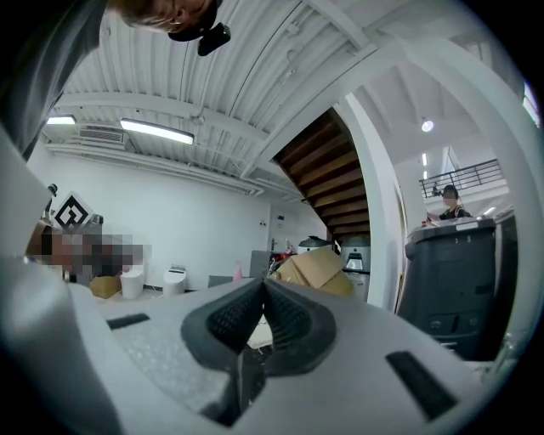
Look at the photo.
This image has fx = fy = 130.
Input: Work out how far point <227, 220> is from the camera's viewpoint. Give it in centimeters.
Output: about 297.5 cm
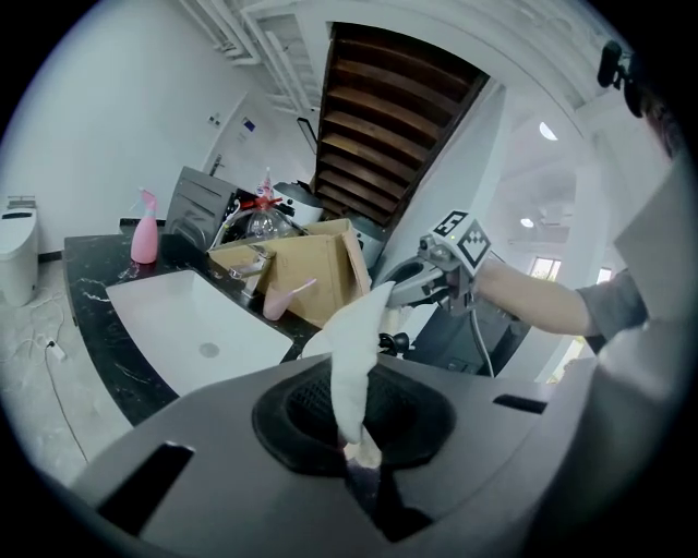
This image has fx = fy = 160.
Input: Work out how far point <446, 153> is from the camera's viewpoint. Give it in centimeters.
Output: about 139.9 cm
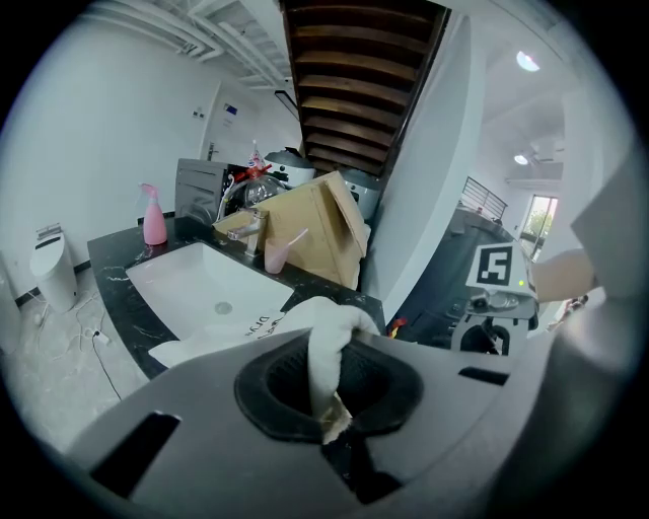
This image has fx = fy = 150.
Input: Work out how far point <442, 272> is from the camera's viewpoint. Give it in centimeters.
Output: about 70.6 cm
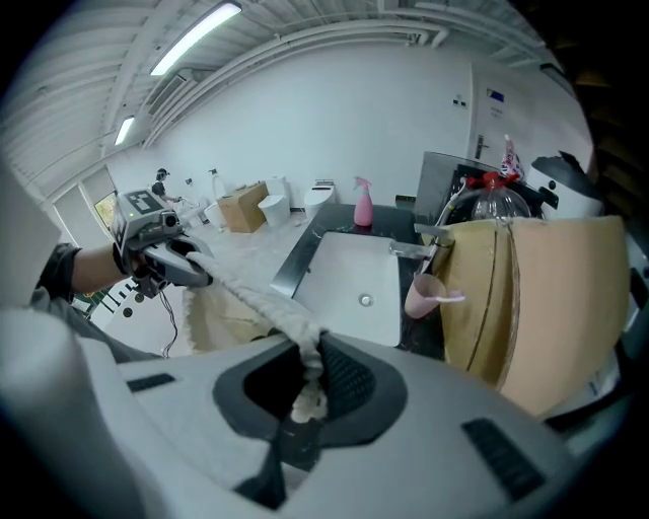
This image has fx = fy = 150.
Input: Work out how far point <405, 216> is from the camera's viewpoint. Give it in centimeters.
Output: about 70.3 cm
